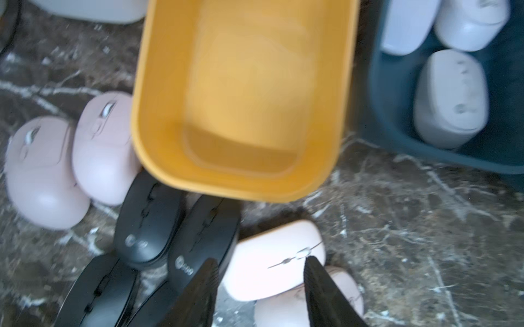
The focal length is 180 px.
Input: Gripper's trailing side when heading for the black mouse at (x=99, y=301), camera view: left or right?
Output: Right
Input: If the gripper swept sideways toward the pale pink oval mouse at (x=48, y=198), which of its sides, right or left, would the gripper reach first, as seen from the camera?
Output: Right
Input: If the pale pink oval mouse at (x=48, y=198) tows the white mouse at (x=264, y=271) behind it, which way is the pair heading in the image, left or right?
Output: Left
Input: If the gripper were directly over the black mouse at (x=99, y=301) but should be over the white mouse at (x=264, y=271), which way should it shift to correct the error, left or right?
Output: Right
